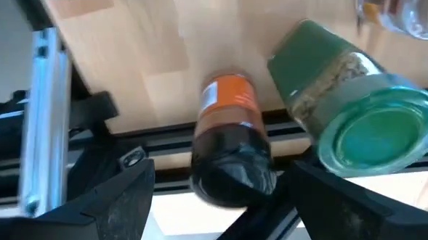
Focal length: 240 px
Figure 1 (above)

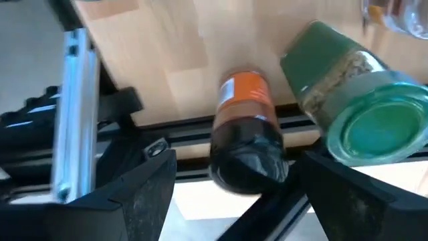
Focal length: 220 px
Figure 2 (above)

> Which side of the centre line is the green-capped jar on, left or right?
Right.
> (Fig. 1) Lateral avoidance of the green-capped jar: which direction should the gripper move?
Left.
